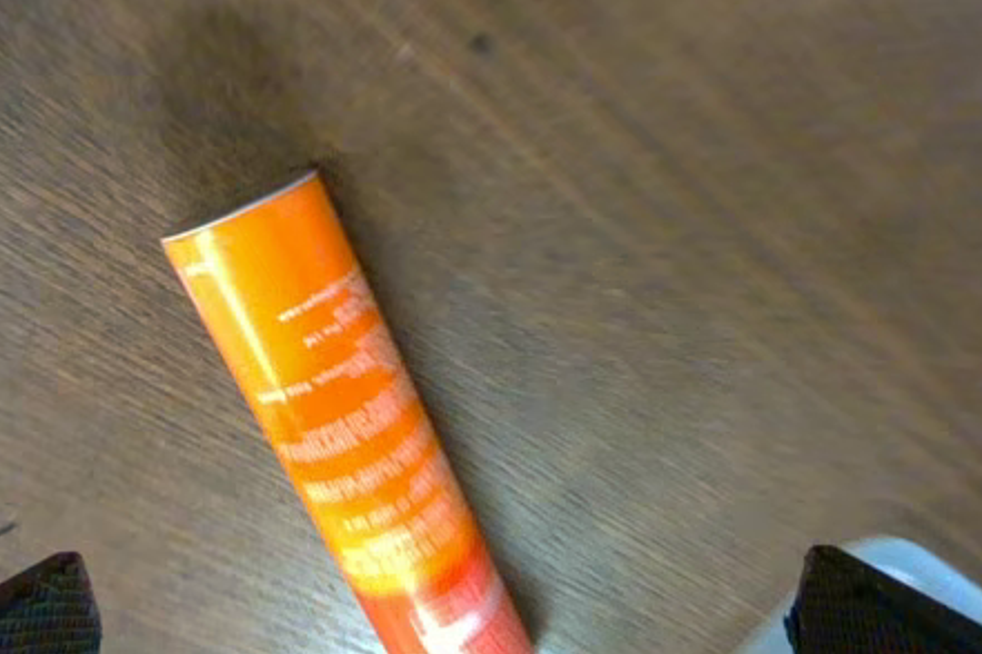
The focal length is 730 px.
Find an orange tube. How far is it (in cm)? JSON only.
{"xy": [263, 263], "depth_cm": 11.5}
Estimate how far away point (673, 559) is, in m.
0.181
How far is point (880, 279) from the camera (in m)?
0.166
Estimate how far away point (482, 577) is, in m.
0.147
